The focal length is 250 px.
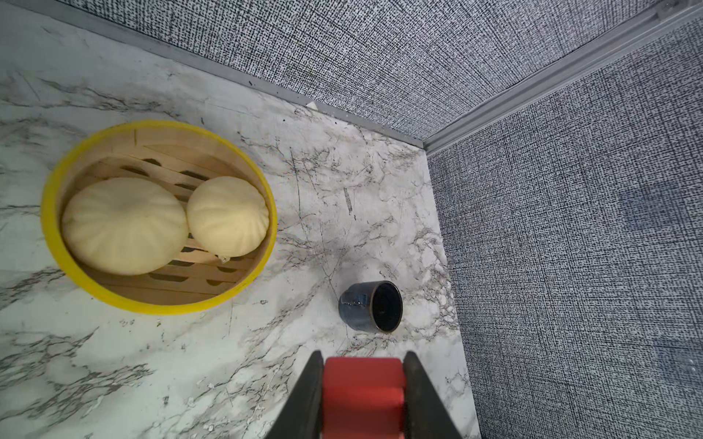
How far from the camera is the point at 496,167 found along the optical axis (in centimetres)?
58.5

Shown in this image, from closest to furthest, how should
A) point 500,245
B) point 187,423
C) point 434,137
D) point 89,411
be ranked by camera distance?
point 89,411 < point 187,423 < point 500,245 < point 434,137

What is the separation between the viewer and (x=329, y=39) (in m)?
0.360

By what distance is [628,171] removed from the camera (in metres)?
0.428

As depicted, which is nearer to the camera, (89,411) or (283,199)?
(89,411)

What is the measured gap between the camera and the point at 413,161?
601mm

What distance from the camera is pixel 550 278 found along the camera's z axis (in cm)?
51.2

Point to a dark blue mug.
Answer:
(371, 306)

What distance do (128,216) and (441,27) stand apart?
44.9 cm

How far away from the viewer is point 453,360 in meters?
0.538

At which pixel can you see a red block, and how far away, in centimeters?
(363, 391), 7.8 centimeters

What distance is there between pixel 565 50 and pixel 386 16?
362mm

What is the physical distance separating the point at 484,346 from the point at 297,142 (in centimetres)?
61.5

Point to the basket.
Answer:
(49,213)

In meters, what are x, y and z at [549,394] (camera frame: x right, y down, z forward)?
(0.395, 0.334, 0.516)

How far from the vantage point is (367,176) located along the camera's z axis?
1.563ft

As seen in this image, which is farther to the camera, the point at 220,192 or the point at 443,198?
the point at 443,198

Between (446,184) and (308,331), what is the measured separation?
1.704 feet

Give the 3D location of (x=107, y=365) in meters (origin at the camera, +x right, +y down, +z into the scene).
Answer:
(-0.217, 0.111, 0.209)

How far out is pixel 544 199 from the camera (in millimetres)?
517
